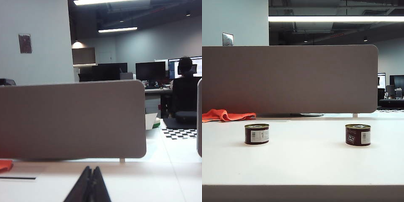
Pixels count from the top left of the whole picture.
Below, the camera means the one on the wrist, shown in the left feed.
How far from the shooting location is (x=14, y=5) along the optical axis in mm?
1849

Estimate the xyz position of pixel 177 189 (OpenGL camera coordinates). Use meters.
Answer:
(0.242, -0.281, -0.602)

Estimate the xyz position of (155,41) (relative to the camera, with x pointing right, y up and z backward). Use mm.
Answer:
(1570, 1729, -5488)

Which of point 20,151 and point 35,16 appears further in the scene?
point 35,16

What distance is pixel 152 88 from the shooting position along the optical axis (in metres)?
3.83

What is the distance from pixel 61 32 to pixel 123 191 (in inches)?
75.49

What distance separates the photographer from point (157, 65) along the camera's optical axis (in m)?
3.80

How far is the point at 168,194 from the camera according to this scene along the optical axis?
0.58 m

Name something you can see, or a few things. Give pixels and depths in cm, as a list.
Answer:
- seated person (185, 64): 263.7 cm
- grey divider panel (58, 120): 79.9 cm

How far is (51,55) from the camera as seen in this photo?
2.10m

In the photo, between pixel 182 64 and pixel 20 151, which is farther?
pixel 182 64

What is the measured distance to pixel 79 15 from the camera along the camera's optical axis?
5.73 m

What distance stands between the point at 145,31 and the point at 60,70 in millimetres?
4119

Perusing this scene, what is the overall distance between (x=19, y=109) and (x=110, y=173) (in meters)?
0.45

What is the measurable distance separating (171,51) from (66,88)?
5.29 m

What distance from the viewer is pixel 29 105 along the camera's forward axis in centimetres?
80.7

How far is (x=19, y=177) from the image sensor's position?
29.88 inches

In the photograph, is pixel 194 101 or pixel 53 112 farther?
pixel 194 101
